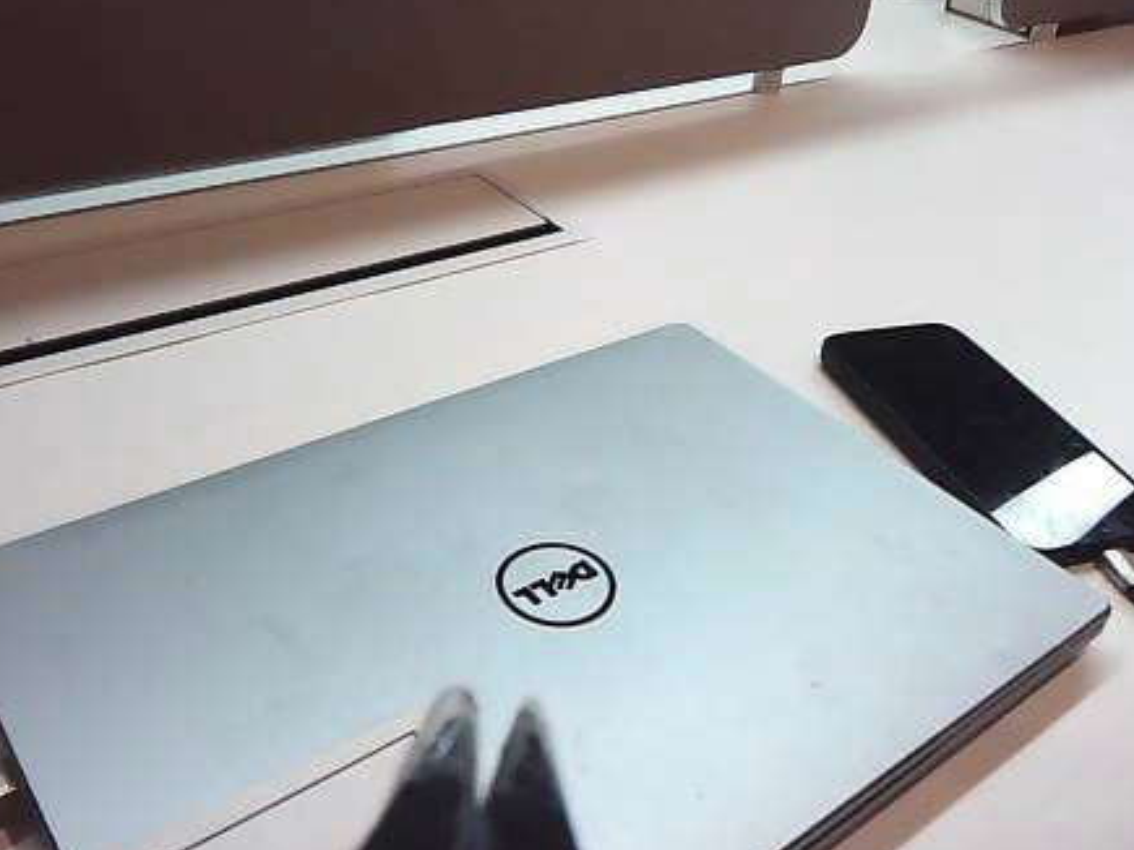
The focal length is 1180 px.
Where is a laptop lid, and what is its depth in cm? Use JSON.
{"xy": [752, 624], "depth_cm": 39.0}
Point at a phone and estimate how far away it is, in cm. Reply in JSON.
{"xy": [955, 410], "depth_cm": 53.4}
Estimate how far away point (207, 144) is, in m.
0.67
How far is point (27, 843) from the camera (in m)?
0.32
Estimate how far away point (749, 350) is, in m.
0.59
